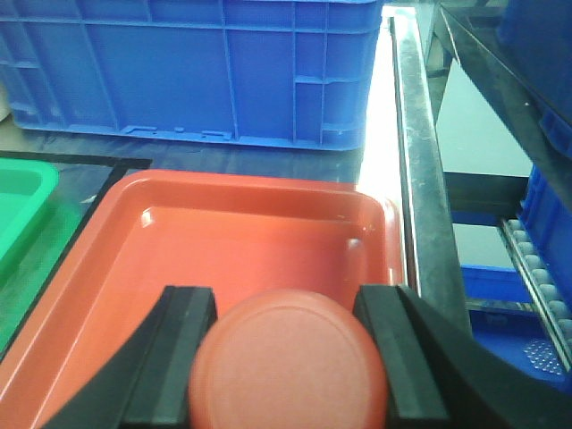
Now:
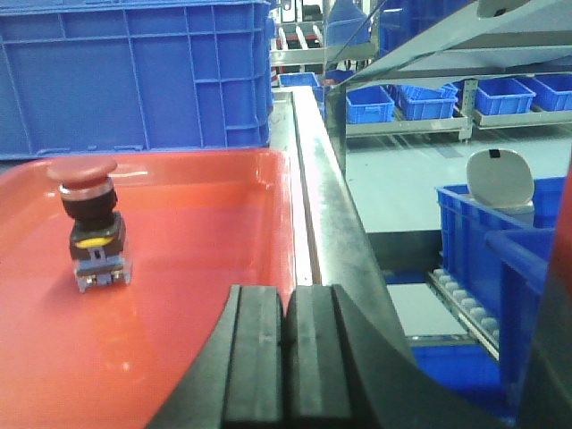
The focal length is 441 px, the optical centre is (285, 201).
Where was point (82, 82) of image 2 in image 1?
[170, 68]
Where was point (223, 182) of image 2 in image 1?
[320, 219]
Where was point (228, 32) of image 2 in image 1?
[341, 32]
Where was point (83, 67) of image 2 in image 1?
[171, 53]
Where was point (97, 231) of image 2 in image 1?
hidden
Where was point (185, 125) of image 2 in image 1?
[278, 120]
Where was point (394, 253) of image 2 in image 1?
[470, 194]
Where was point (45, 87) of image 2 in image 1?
[130, 68]
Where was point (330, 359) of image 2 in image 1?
on the gripper
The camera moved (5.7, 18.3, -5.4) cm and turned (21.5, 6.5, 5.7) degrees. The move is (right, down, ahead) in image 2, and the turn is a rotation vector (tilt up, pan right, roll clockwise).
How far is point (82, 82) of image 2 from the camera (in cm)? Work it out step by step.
Same point in image 1: (170, 68)
Lens distortion: small
Corrected for the turn = (170, 68) rotated by (-21.5, -6.5, -5.7) degrees = (115, 250)
Disparity in y = 250 - 82 = 168 px
Pixels from centre = 250 - 201 = 49 px
Depth = (focal length × move down - pixels from centre × move ahead) / disparity = (441 × 18.3 - 49 × (-5.4)) / 168 = (8070.3 - (-264.6)) / 168 = 8334.9 / 168 = 49.6 cm
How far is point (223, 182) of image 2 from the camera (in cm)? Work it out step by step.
Same point in image 1: (320, 219)
Lens distortion: small
Corrected for the turn = (320, 219) rotated by (-21.5, -6.5, -5.7) degrees = (281, 394)
Disparity in y = 394 - 182 = 212 px
Pixels from centre = 394 - 201 = 193 px
Depth = (focal length × move down - pixels from centre × move ahead) / disparity = (441 × 18.3 - 193 × (-5.4)) / 212 = (8070.3 - (-1042.2)) / 212 = 9112.5 / 212 = 43.0 cm
